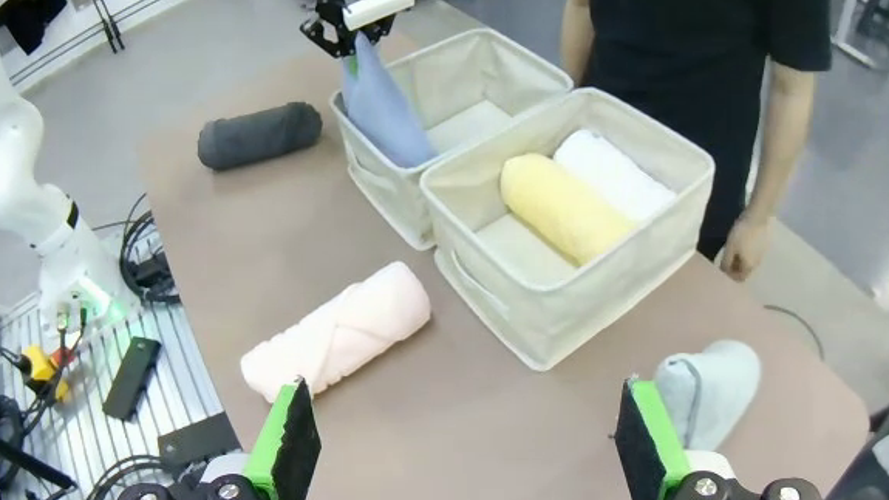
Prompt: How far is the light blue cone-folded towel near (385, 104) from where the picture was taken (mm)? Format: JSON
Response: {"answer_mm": 710}

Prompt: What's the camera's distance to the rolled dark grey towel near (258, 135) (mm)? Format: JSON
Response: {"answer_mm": 854}

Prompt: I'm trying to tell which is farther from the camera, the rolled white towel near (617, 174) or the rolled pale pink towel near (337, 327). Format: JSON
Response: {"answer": "rolled white towel"}

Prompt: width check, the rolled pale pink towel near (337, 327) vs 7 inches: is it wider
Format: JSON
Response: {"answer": false}

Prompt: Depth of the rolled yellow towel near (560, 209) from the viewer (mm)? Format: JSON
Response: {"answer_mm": 665}

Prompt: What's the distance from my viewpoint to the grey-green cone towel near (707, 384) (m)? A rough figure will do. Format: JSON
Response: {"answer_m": 0.39}

